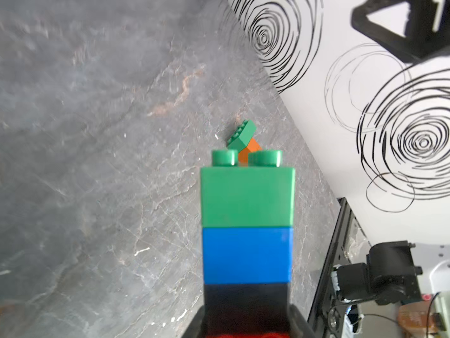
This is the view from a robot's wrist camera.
* **left-right and up-down from the tool axis to the green brick at column 247, row 195:** Right: 0 centimeters / up: 5 centimeters.
